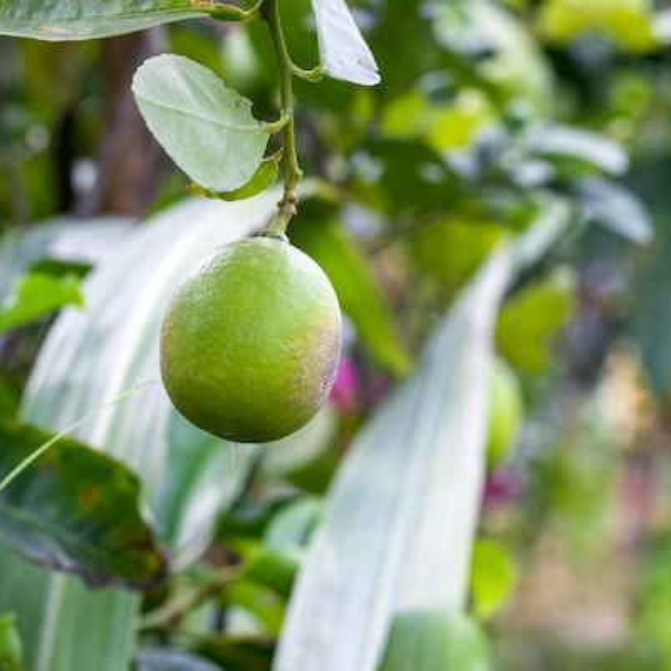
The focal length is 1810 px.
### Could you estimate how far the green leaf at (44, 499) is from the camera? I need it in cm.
69.7 cm

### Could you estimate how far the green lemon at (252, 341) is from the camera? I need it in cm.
51.4 cm

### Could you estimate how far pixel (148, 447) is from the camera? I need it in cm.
77.9 cm

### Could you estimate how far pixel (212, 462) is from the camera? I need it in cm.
81.8 cm

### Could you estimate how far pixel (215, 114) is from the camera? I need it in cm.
50.5 cm

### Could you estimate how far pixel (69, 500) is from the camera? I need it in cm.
69.6 cm

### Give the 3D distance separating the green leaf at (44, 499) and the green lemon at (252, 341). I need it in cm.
21.1 cm

